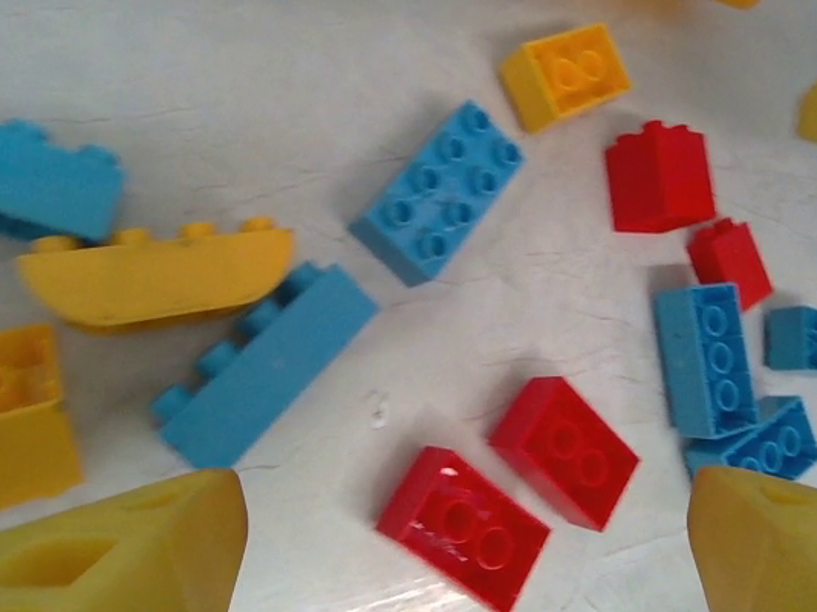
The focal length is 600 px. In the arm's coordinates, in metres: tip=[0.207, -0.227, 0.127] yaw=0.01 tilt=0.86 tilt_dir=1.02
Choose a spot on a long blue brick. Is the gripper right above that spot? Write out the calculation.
Long blue brick: pixel (263, 366)
Spot straight below the gripper: (277, 462)
Offset right in the picture ≈ -0.014 m
Offset up in the picture ≈ 0.026 m
Picture right, in the arm's axes = (cos(yaw), sin(yaw)) = (cos(0.01), sin(0.01)) = (1.000, 0.010)
Picture up, in the arm's axes = (-sin(yaw), cos(yaw)) = (-0.010, 1.000)
Move = offset right × picture right + offset up × picture up = -0.014 × (1.000, 0.010) + 0.026 × (-0.010, 1.000) = (-0.014, 0.026) m
Target = tip + move = (0.207, -0.227) + (-0.014, 0.026) = (0.193, -0.201) m
Distance to move = √((-0.014)² + 0.026²) = 0.030 m
Lined up (within 0.02 m)? 0.030 ≥ 0.02, so no
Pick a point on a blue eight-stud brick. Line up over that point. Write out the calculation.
Blue eight-stud brick: pixel (441, 190)
Spot straight below the gripper: (277, 462)
Offset right in the picture ≈ 0.044 m
Offset up in the picture ≈ 0.089 m
Picture right, in the arm's axes = (cos(yaw), sin(yaw)) = (cos(0.01), sin(0.01)) = (1.000, 0.010)
Picture up, in the arm's axes = (-sin(yaw), cos(yaw)) = (-0.010, 1.000)
Move = offset right × picture right + offset up × picture up = 0.044 × (1.000, 0.010) + 0.089 × (-0.010, 1.000) = (0.043, 0.089) m
Target = tip + move = (0.207, -0.227) + (0.043, 0.089) = (0.250, -0.138) m
Distance to move = √(0.043² + 0.089²) = 0.099 m
Lined up already (within 0.02 m)? 0.099 ≥ 0.02, so no
